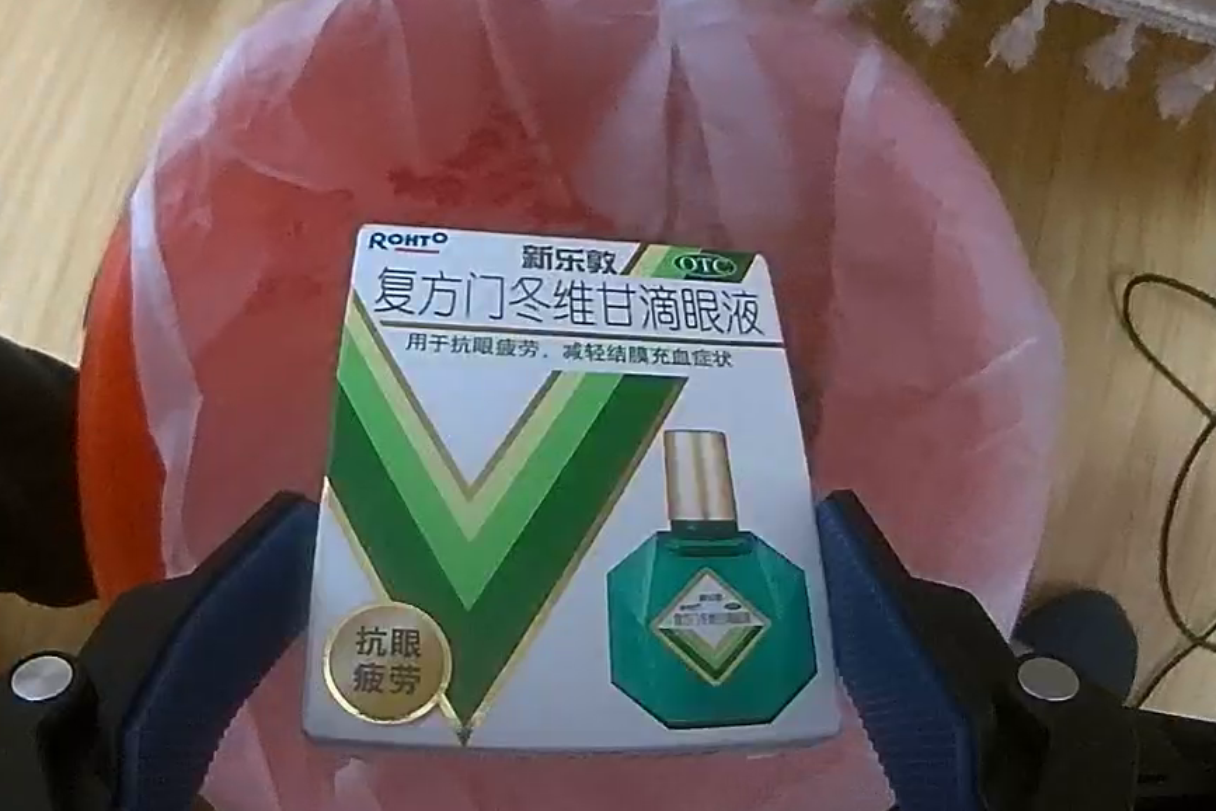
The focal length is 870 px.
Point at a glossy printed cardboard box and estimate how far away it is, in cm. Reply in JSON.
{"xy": [570, 490], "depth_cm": 11.1}
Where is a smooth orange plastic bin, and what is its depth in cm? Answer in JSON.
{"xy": [118, 392], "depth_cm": 26.0}
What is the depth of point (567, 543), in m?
0.106
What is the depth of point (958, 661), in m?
0.076
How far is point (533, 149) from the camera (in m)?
0.373
